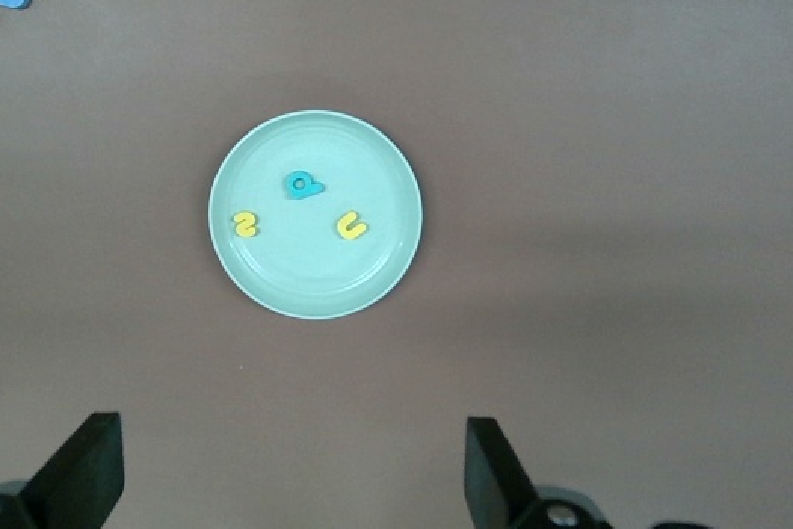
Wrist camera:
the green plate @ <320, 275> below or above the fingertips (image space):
above
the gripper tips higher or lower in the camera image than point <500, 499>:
higher
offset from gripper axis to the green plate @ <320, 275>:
0.2 centimeters to the left and 4.6 centimeters down
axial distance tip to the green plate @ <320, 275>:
41.2 centimeters
